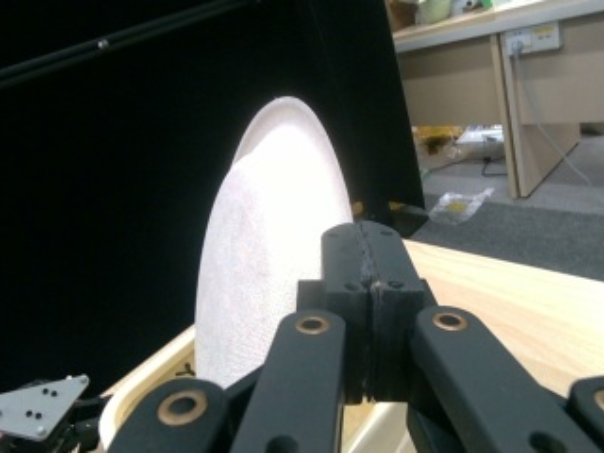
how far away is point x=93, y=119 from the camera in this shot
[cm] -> It's about 111.4 centimeters away.
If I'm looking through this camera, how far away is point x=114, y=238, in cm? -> 119.7 centimeters, roughly.
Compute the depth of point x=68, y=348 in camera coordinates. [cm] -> 116.8 centimeters.
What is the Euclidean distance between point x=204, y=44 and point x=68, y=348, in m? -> Close to 0.964 meters.
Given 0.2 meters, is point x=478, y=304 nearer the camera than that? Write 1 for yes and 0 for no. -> 0
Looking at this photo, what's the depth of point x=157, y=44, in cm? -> It's 117.0 centimeters away.
